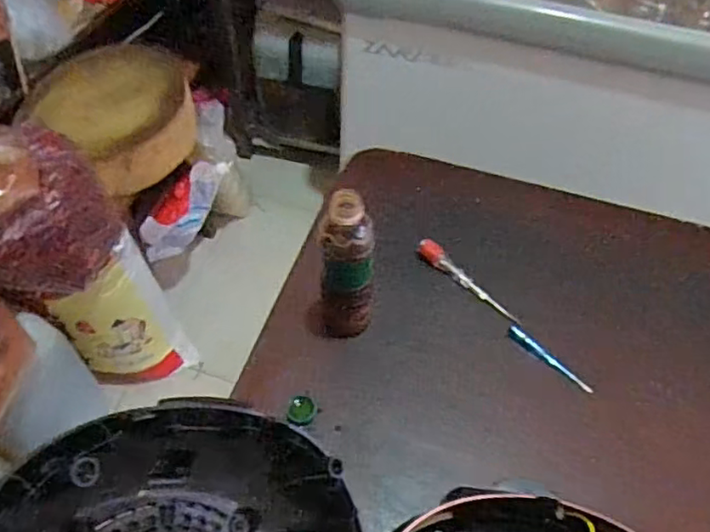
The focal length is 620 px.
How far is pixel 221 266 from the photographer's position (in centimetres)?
181.4

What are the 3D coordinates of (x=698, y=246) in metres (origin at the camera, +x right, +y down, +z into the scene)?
(0.488, -0.027, 0.882)

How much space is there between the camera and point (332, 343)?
0.744m

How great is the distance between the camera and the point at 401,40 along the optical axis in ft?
4.216

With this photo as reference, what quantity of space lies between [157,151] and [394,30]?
58.5cm

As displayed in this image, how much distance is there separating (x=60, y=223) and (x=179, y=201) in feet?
1.512

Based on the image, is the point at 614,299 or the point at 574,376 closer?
the point at 574,376

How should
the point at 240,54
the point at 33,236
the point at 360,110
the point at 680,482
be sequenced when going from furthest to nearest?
the point at 240,54 > the point at 360,110 > the point at 33,236 > the point at 680,482

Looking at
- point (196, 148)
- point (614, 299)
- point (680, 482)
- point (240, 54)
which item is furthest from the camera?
point (240, 54)

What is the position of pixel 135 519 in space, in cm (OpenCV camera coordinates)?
(-13.0, 15.0, 36.5)

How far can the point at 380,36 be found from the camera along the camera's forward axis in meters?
1.289

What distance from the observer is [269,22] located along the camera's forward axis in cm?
180.9

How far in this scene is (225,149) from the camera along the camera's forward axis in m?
1.657

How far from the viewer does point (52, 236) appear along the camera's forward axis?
1.089 metres

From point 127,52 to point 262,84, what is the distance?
40.3 cm

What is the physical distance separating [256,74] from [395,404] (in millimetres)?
1459

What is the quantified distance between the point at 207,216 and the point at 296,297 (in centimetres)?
111.7

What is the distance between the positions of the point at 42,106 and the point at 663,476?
1452 mm

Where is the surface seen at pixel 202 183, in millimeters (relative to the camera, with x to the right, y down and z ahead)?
(-399, -217, 1613)

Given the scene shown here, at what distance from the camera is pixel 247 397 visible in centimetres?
71.1

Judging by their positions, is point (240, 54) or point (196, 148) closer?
point (196, 148)

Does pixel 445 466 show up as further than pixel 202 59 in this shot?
No

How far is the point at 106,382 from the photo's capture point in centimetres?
140.3
